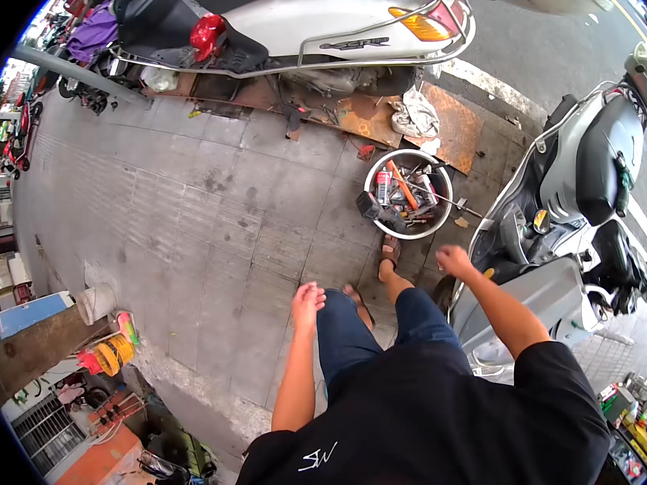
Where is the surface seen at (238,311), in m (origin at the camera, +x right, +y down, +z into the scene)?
(-0.509, 0.406, 1.381)

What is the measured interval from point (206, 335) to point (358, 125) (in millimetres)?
1546

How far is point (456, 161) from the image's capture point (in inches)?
42.22

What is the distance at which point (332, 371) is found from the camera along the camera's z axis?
0.580 m

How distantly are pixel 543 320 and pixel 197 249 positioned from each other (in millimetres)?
1640

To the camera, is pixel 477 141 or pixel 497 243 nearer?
pixel 497 243

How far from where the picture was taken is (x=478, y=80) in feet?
3.401

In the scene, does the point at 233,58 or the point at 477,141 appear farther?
the point at 477,141

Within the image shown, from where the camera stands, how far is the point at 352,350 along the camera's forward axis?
1.972ft

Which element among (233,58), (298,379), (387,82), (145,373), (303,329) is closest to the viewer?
(298,379)

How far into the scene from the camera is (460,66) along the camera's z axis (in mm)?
1041

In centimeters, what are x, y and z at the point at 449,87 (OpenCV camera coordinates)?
(71.2, -91.6, 110.6)

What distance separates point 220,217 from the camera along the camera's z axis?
133.0 cm

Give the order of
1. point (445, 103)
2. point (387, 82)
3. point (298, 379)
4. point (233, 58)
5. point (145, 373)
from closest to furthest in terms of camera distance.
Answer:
point (298, 379) → point (233, 58) → point (387, 82) → point (445, 103) → point (145, 373)

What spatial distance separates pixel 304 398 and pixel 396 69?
1091 mm

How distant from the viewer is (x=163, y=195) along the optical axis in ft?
4.547

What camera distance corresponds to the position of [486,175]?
108.1 centimetres

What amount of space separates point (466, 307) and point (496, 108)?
120.4 cm

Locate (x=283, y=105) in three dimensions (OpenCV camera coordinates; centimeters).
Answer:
(-20.3, -66.0, 106.2)

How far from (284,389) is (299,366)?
0.062 meters

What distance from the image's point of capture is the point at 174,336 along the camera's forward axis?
148.1 centimetres

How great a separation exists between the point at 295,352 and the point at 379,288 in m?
0.841

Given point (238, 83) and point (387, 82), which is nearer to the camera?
point (387, 82)
